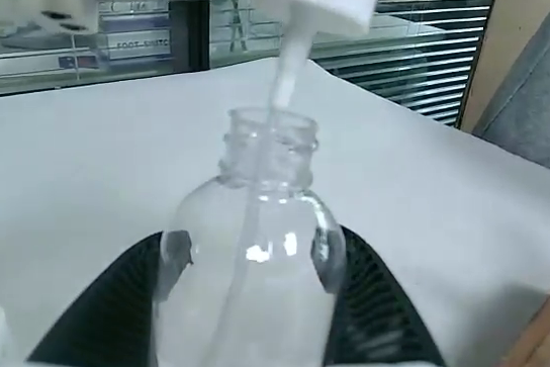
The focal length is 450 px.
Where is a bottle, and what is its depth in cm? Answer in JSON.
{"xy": [245, 297], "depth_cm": 10.6}
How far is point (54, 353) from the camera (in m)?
0.083
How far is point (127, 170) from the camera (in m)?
0.434
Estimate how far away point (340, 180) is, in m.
0.440
